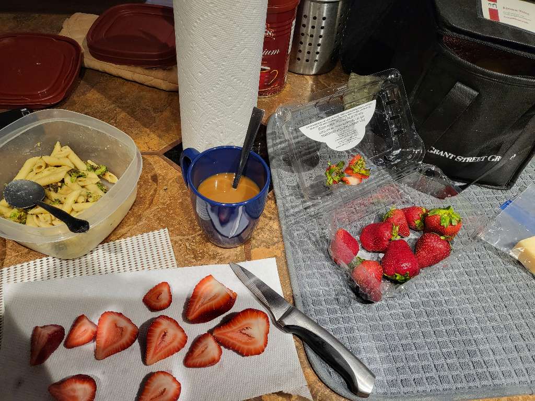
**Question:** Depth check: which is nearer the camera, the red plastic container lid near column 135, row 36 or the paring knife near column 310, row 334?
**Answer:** The paring knife

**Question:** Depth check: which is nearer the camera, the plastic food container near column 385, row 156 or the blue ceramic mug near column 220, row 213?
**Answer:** The blue ceramic mug

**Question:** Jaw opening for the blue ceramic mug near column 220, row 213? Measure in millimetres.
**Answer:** About 104mm

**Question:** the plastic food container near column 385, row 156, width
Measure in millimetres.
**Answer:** About 160mm

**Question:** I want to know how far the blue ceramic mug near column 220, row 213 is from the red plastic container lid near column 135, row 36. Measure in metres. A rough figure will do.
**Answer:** About 0.37m

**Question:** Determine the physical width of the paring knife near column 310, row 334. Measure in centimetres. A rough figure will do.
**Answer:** About 2cm

